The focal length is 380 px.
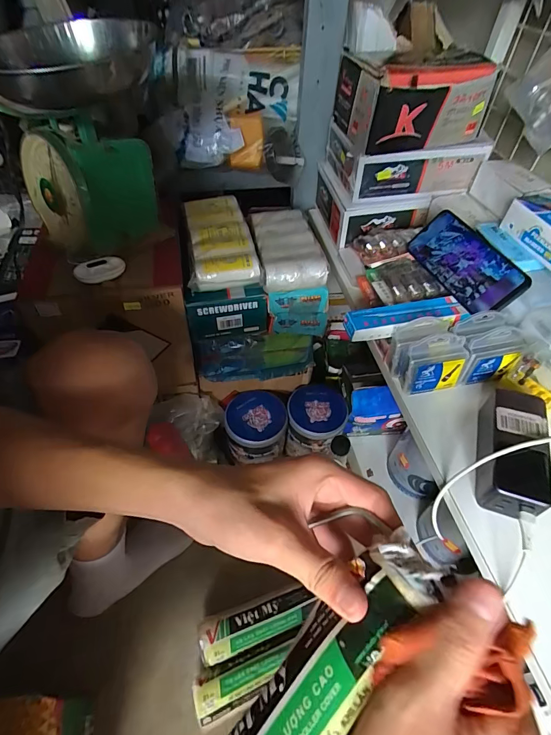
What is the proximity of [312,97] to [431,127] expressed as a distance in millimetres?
230

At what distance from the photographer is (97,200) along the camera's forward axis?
0.507 meters

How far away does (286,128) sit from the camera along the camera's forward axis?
0.690m

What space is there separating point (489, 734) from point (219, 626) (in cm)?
50.2

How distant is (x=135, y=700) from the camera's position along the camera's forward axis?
21.62 inches

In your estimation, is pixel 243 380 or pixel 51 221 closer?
pixel 51 221

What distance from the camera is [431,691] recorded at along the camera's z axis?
0.159m

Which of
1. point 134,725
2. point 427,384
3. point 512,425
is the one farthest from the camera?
point 134,725

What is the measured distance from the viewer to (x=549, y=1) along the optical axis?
1.747 feet

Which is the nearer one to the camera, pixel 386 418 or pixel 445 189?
pixel 445 189

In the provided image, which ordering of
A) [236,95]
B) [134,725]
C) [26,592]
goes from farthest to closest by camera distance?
[236,95] → [134,725] → [26,592]

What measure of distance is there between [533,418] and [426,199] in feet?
1.335

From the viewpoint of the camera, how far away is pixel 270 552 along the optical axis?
21.1cm

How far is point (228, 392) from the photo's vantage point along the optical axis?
73.1 centimetres

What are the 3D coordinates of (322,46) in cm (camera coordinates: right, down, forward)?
(7.6, -51.8, 60.7)

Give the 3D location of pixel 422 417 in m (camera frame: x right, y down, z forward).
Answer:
(0.184, 0.062, 0.470)

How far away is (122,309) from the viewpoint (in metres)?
0.517

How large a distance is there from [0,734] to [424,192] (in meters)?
0.878

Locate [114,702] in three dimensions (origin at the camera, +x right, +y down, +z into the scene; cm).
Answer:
(-23.3, 48.5, 54.4)

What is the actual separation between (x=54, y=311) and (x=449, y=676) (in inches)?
21.32

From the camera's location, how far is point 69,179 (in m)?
0.473

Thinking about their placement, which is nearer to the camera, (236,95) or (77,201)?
(77,201)
